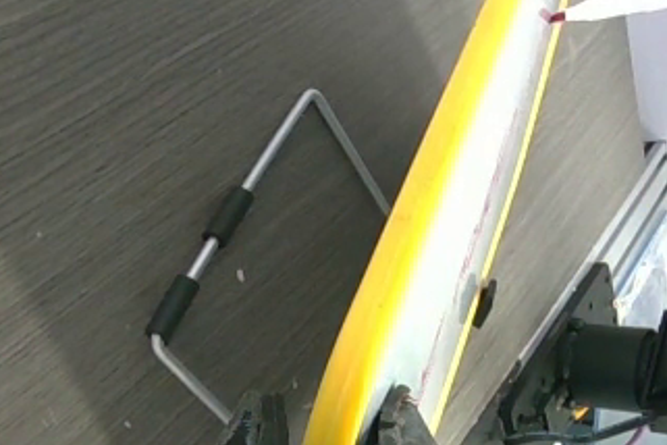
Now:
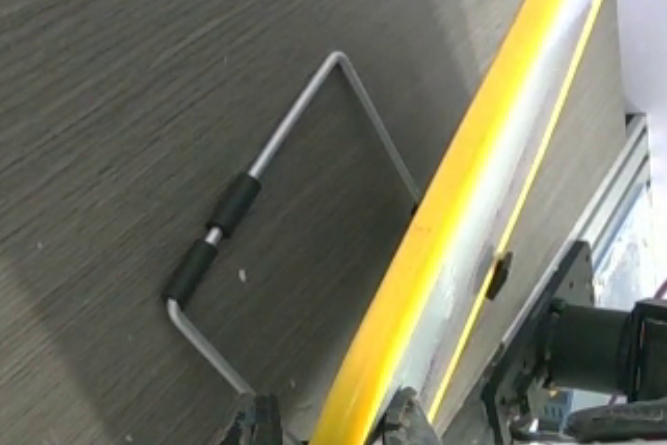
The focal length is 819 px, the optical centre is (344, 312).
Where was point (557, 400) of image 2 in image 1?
[584, 421]
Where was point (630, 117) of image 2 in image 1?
[650, 145]
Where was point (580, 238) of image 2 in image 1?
[599, 260]
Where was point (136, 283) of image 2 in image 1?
[134, 275]
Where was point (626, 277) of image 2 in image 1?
[653, 302]
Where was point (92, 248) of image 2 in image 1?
[90, 240]
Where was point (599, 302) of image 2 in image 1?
[623, 323]
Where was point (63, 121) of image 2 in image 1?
[61, 121]
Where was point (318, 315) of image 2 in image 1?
[320, 319]
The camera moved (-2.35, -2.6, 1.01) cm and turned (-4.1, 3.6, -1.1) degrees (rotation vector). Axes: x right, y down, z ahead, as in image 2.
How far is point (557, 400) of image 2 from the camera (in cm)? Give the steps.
In image 1: (584, 421)
Lens distortion: small
Without the rotation = (584, 421) rotated by (4.1, -3.6, 1.1) degrees = (526, 365)
Shift in y = 365 − 400 = -35 px
Pixels from centre = 365 − 312 = 53 px
Depth = (focal length × move down − pixels from centre × move ahead) / shift = (819 × (-2.6) − 53 × 1.01) / (-35) = (-2129.4 − 53.53) / (-35) = -2182.93 / (-35) = 62.4 cm
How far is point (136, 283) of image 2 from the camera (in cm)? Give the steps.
In image 1: (134, 275)
Lens distortion: small
Without the rotation = (134, 275) rotated by (4.1, -3.6, 1.1) degrees = (78, 210)
Shift in y = 210 − 283 = -73 px
Pixels from centre = 210 − 312 = -102 px
Depth = (focal length × move down − pixels from centre × move ahead) / shift = (819 × (-2.6) − (-102) × 1.01) / (-73) = (-2129.4 − (-103.02)) / (-73) = -2026.38 / (-73) = 27.8 cm
